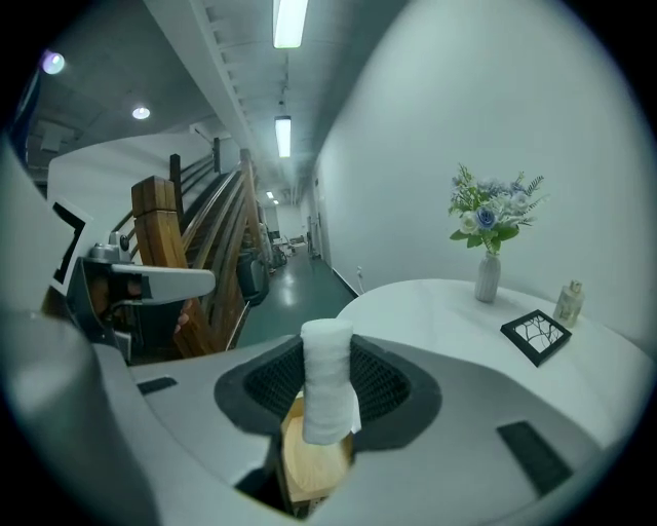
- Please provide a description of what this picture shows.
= A wide-angle view shows a gripper in front of a white roll, with a white table holding a vase of flowers on the right, a wooden staircase on the left, and a long corridor in the background.
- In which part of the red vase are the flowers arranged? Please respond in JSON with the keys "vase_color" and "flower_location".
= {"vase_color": "white or pale grey, not red", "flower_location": "at the top of the vase"}
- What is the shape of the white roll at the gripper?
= The white roll is cylindrical.
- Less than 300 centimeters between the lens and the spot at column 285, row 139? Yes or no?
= yes
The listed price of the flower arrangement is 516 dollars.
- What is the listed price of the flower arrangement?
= 516 dollars
